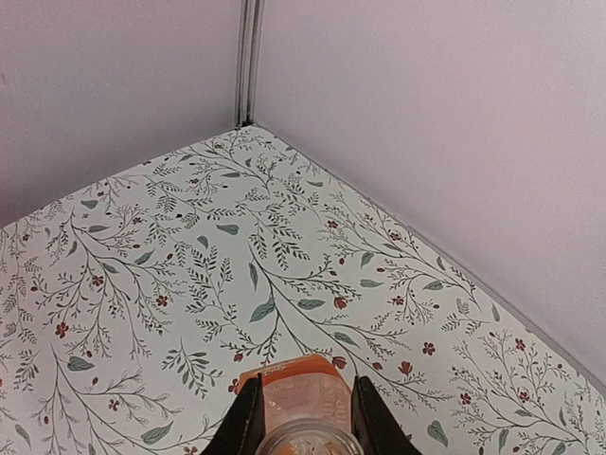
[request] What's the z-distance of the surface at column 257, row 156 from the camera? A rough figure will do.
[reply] 55 cm or so.
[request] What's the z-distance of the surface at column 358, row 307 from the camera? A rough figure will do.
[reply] 36 cm or so.
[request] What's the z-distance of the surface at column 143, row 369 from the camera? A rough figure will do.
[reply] 27 cm or so.
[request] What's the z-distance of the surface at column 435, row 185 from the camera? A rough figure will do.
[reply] 43 cm or so.
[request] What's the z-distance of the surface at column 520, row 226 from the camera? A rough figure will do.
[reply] 36 cm or so.
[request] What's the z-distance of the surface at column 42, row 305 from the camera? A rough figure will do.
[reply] 29 cm or so.
